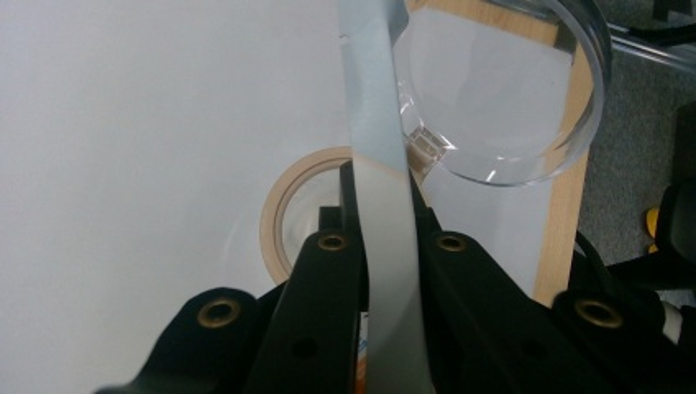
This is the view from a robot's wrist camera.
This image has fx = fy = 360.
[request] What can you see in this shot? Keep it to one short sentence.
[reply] A black gripper, a pale strip, a round beige-rimmed roll, a clear round plastic container and a white tabletop with a wood edge.
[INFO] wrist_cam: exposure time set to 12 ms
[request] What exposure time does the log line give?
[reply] 12 ms
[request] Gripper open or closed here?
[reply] The jaws look mostly closed, with a pale strip running between them.
[request] What is the distance between the camera and point [301, 81]?
[reply] approximately 0.279m
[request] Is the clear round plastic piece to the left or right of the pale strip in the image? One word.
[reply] Right
